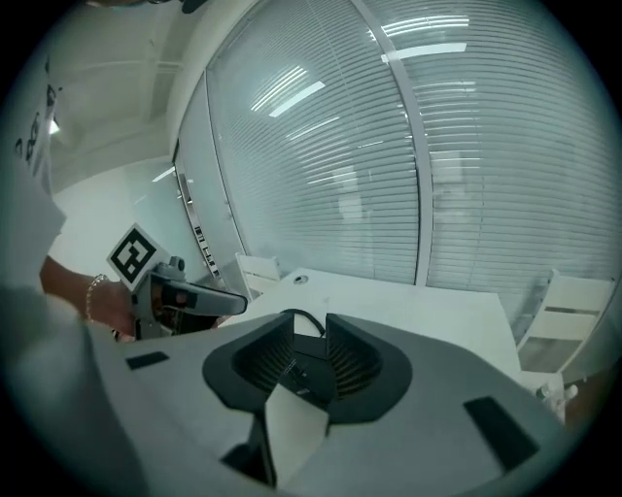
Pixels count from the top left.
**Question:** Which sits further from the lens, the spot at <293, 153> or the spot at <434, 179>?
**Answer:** The spot at <293, 153>

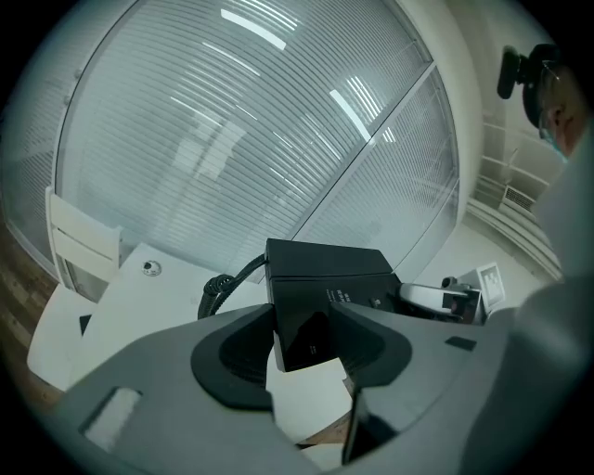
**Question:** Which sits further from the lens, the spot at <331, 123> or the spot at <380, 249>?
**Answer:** The spot at <380, 249>

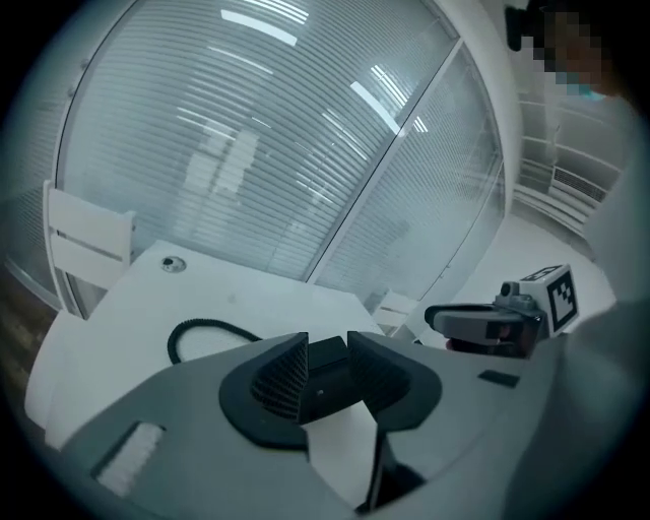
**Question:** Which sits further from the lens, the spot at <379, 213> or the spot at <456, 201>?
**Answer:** The spot at <456, 201>

